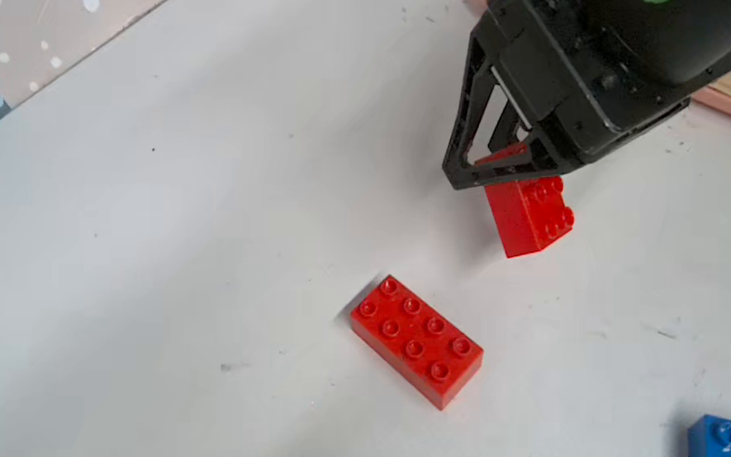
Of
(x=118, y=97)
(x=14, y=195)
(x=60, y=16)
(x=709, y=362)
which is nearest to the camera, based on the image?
(x=709, y=362)

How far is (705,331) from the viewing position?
294 millimetres

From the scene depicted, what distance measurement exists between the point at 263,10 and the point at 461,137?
295 millimetres

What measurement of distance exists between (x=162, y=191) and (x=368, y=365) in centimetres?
19.3

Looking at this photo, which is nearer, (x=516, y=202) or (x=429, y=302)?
(x=516, y=202)

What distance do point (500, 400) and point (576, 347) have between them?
0.049 m

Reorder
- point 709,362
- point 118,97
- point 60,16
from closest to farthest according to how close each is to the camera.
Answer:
point 709,362, point 118,97, point 60,16

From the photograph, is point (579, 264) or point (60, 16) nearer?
point (579, 264)

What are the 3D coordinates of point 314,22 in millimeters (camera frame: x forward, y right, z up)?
(476, -45, 158)

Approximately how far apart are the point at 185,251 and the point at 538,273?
0.216m

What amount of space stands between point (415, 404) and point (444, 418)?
16mm

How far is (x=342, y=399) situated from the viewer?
28.7cm

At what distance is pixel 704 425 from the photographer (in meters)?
0.249

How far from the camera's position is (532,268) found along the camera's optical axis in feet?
1.061

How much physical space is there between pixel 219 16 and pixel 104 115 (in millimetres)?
134

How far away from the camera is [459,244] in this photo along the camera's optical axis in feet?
1.107

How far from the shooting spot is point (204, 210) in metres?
0.369

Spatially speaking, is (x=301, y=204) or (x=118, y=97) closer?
(x=301, y=204)

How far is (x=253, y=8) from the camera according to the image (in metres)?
0.498

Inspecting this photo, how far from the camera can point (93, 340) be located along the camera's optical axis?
1.045ft

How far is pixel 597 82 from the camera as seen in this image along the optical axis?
0.195 metres

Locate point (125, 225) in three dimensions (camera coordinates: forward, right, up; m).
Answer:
(0.368, -0.165, 0.001)

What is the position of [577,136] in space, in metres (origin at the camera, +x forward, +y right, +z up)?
(0.201, 0.072, 0.028)
